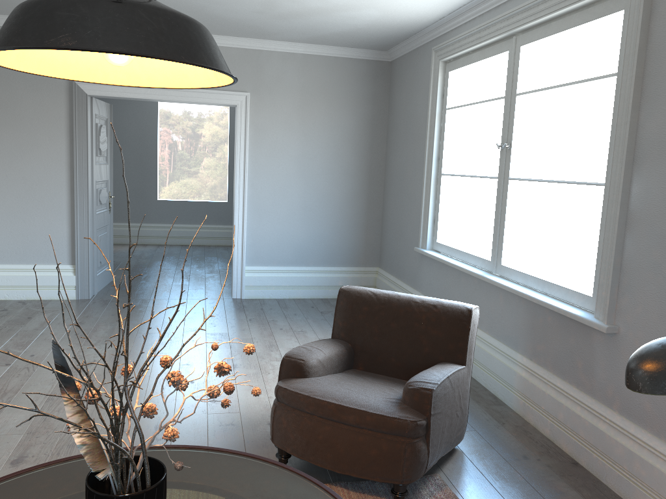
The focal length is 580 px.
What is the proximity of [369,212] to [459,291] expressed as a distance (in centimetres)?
217

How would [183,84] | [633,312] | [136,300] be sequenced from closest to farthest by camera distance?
[183,84] → [633,312] → [136,300]

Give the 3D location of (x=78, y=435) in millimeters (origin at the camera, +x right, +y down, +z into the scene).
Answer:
(-581, 432, 1315)

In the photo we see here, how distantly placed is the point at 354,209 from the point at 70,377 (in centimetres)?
533

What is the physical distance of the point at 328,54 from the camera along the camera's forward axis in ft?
20.2

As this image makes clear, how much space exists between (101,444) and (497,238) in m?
3.24

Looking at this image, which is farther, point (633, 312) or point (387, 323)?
point (387, 323)

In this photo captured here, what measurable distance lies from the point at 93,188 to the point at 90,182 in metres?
0.10

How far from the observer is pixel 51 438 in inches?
119

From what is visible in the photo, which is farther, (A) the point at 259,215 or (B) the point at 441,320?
(A) the point at 259,215

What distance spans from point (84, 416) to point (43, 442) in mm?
1998

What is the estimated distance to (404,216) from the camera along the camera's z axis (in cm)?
582

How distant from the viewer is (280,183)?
6.25 m

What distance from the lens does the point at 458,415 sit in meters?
2.90

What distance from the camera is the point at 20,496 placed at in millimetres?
1687

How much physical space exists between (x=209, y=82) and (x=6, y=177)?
17.0ft

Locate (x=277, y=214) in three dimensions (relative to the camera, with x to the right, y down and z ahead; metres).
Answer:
(-0.61, -0.34, 6.30)

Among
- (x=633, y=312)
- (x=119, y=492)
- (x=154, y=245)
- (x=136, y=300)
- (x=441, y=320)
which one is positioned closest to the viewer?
(x=119, y=492)

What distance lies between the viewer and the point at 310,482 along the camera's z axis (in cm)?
184

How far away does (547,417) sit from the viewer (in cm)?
334

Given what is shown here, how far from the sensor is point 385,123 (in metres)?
6.41

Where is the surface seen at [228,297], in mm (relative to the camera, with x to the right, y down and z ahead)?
(-1143, 572, 6317)
